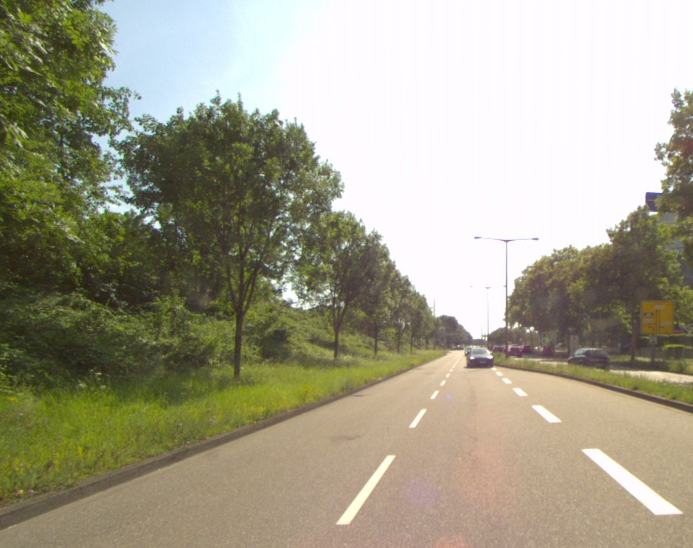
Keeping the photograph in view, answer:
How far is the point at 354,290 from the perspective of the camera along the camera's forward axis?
1292 inches

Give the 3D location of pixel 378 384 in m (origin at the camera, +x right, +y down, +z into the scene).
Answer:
(1.64, 5.09, 24.18)

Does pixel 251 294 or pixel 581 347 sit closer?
pixel 251 294

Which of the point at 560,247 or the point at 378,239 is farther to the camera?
the point at 560,247

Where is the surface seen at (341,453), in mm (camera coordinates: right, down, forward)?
(-41, 2961, 8628)

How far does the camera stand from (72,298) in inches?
835

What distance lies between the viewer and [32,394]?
12821mm

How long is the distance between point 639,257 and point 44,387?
41174 millimetres

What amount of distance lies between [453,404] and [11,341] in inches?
454

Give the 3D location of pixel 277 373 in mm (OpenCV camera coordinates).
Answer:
(-2700, 4299, 23369)

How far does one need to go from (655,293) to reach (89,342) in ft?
128

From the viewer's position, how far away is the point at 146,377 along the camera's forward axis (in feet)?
59.0

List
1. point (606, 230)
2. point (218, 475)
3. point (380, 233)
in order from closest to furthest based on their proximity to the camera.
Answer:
1. point (218, 475)
2. point (380, 233)
3. point (606, 230)

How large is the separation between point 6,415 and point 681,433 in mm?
12014

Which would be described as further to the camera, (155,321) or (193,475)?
(155,321)

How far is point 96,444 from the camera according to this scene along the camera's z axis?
8.35 metres

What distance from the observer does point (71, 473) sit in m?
7.04

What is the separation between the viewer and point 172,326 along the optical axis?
23634 mm

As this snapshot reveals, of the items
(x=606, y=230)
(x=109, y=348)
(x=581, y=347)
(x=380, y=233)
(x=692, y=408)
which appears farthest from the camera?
(x=581, y=347)

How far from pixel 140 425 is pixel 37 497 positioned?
408 centimetres

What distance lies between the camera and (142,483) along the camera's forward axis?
727cm

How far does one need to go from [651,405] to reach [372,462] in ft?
28.1

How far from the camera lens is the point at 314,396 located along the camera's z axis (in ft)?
52.0
